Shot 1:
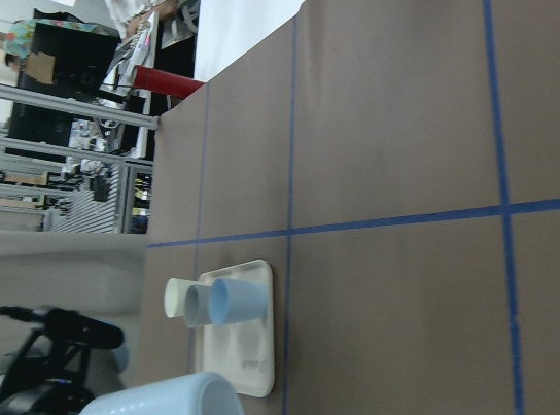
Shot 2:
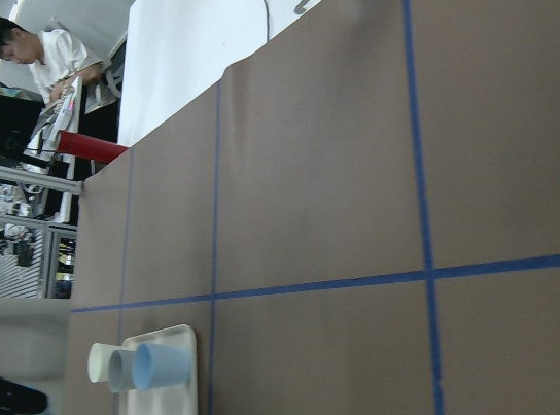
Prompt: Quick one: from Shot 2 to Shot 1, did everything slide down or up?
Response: Up

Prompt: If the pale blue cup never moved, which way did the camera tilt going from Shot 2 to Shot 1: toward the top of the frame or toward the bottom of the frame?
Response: Toward the bottom of the frame

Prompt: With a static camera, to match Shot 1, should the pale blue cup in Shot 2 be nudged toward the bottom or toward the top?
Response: Toward the top

